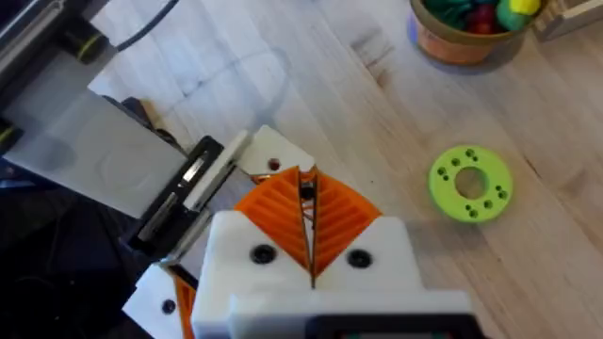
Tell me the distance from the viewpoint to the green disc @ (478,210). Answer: 384 mm or so.
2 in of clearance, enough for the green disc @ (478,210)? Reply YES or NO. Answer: NO
